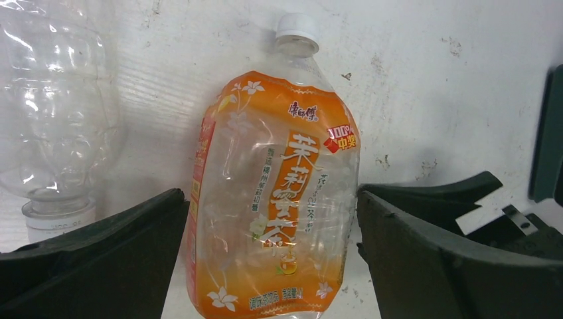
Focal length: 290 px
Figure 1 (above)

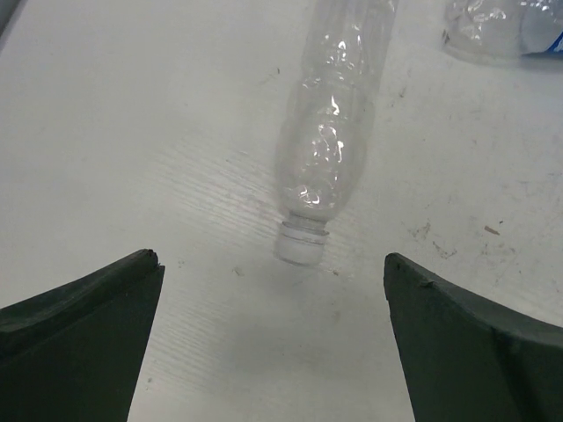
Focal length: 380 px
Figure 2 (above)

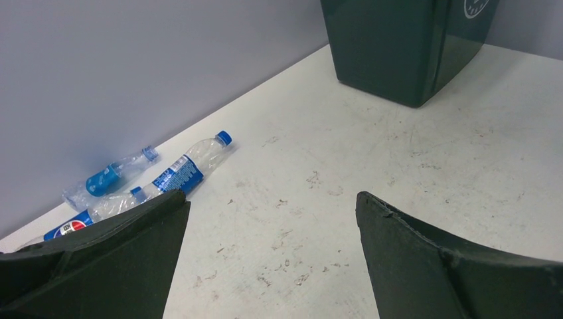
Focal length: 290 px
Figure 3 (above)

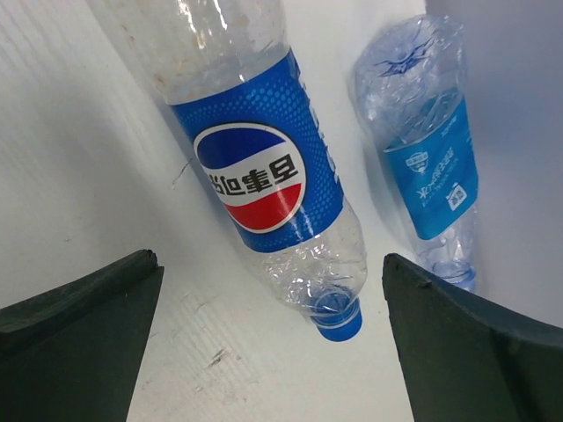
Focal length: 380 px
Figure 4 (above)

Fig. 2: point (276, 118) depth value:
287mm
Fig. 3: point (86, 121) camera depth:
579mm
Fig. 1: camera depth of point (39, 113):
164mm
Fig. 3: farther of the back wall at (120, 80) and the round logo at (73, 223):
the back wall
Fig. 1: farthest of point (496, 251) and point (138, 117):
point (138, 117)
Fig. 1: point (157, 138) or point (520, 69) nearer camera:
point (157, 138)
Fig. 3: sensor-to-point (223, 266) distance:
433mm
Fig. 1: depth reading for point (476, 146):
362mm
